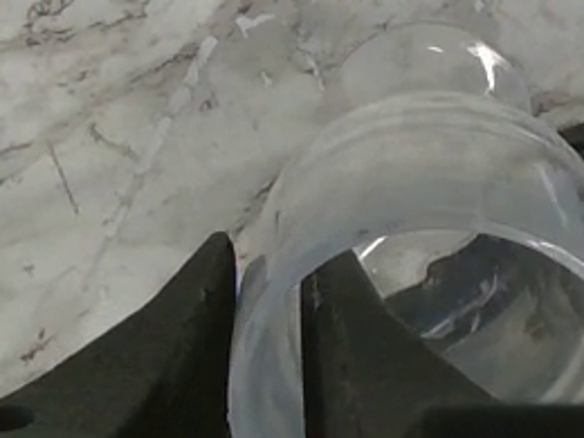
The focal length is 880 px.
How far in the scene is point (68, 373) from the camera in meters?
0.089

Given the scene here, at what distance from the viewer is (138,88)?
34.3cm

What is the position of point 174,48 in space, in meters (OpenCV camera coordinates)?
(-0.046, -0.068, 0.346)

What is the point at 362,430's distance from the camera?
0.071m

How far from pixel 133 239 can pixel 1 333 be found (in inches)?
2.41

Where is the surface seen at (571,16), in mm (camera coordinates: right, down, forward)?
(152, -110, 467)

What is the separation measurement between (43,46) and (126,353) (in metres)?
0.249

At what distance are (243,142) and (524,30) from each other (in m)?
0.173

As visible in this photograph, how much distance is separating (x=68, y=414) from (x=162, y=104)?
0.283 metres

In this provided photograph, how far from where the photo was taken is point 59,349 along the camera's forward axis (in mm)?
356

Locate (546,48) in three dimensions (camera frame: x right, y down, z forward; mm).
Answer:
(137, -92, 462)

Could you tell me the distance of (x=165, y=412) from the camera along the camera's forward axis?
7.8cm

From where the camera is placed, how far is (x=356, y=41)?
393mm

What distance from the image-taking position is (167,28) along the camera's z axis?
342 millimetres

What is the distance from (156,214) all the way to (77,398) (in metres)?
0.285

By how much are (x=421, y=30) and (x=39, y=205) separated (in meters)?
0.194

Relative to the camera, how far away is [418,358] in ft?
0.299

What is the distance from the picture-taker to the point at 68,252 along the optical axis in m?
0.347
